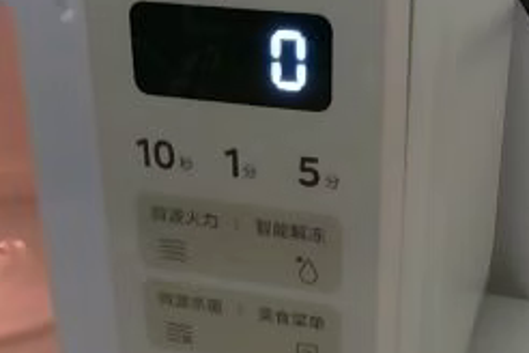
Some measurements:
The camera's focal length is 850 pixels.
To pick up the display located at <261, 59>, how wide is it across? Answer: Best guess: 2.3 cm.
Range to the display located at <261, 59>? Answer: 20.5 cm.
